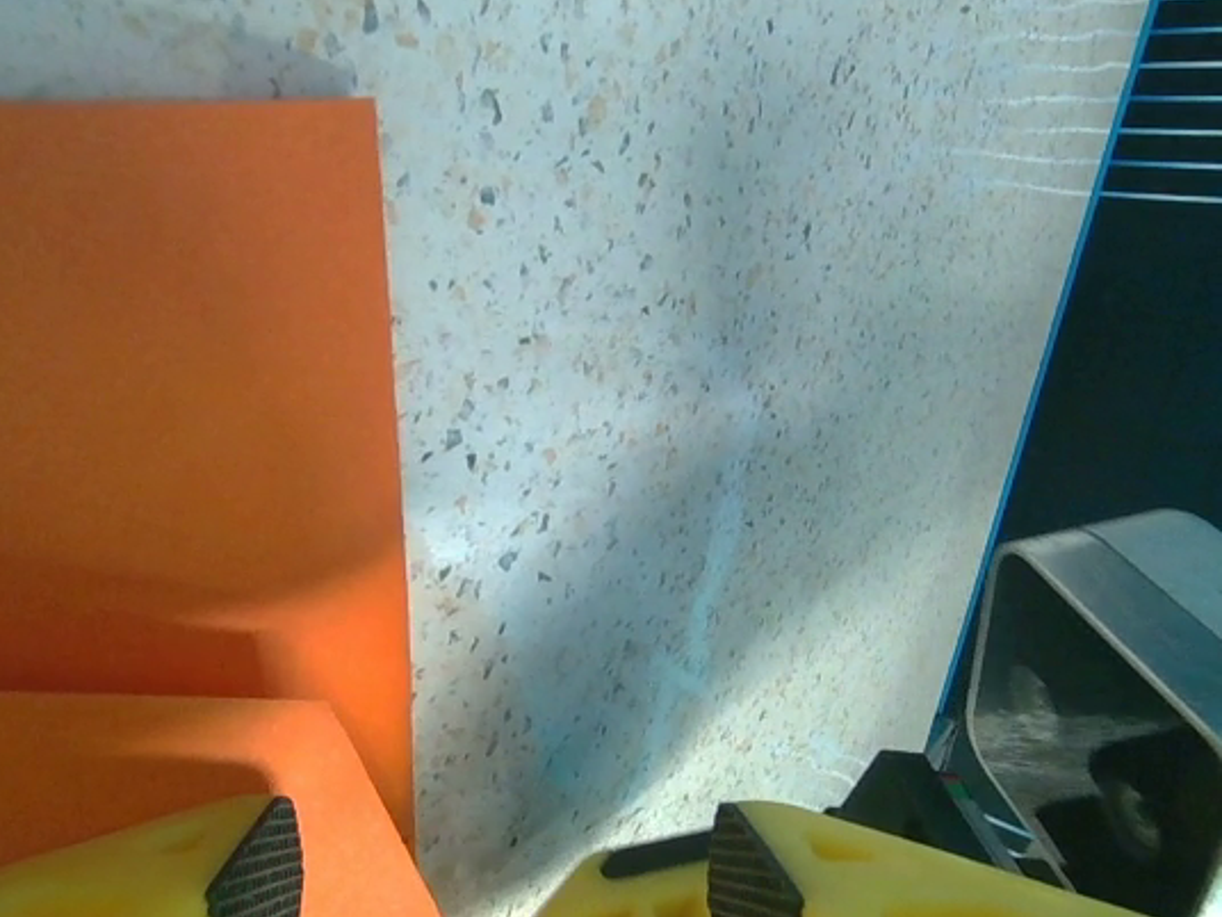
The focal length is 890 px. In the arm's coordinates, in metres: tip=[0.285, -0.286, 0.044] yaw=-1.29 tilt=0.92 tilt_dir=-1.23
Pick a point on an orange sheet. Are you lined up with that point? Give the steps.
Orange sheet: pixel (78, 436)
Spot straight below the gripper: (376, 765)
Offset right in the picture ≈ -0.022 m
Offset up in the picture ≈ 0.044 m
Picture right, in the arm's axes = (cos(yaw), sin(yaw)) = (cos(-1.29), sin(-1.29)) = (0.277, -0.961)
Picture up, in the arm's axes = (-sin(yaw), cos(yaw)) = (0.961, 0.277)
Move = offset right × picture right + offset up × picture up = -0.022 × (0.277, -0.961) + 0.044 × (0.961, 0.277) = (0.036, 0.033) m
Target = tip + move = (0.285, -0.286) + (0.036, 0.033) = (0.321, -0.253) m
Distance to move = √(0.036² + 0.033²) = 0.049 m
Lined up (within 0.02 m)? 0.049 ≥ 0.02, so no
